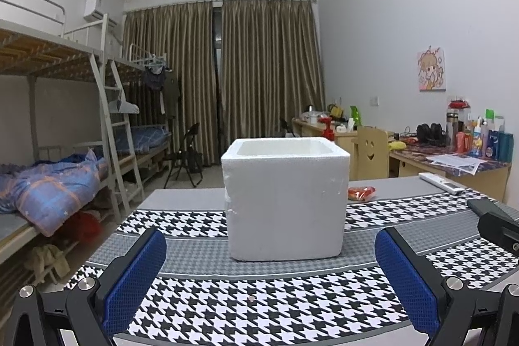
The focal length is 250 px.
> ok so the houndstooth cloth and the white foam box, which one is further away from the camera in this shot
the white foam box
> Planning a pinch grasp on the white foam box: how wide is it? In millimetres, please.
about 168mm
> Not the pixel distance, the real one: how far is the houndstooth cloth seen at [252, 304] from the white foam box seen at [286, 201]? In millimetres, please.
about 143mm
